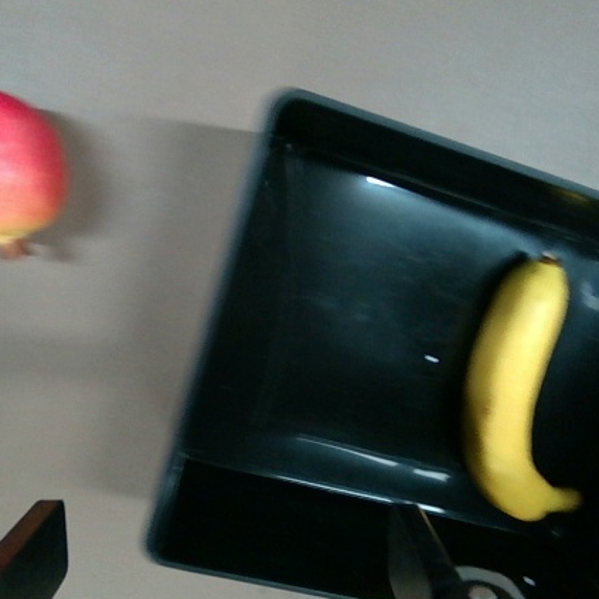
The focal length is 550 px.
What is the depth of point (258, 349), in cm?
36.5
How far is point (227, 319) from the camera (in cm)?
35.8
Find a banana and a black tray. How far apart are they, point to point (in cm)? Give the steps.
Banana: pixel (527, 312), depth: about 33.4 cm
Black tray: pixel (381, 230), depth: about 35.1 cm
Offset across the image: about 10.1 cm
Depth offset = 35.1 - 33.4 = 1.7 cm
Distance = sqrt(offset across the image^2 + depth offset^2) = sqrt(10.1^2 + 1.7^2) = 10.2 cm
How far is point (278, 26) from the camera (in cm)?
31.8
